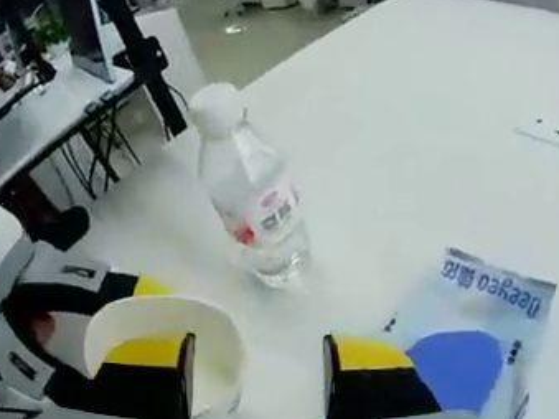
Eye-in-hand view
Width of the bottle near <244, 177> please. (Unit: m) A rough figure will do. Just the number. 0.05
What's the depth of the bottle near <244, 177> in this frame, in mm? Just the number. 214
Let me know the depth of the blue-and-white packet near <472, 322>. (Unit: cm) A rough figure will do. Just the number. 20
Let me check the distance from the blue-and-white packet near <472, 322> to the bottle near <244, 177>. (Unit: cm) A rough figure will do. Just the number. 19
